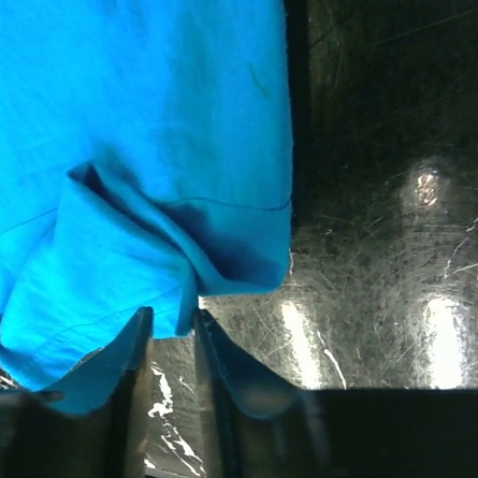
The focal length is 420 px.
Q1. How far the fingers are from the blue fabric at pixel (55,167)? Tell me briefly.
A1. My estimate: 0.070 meters.

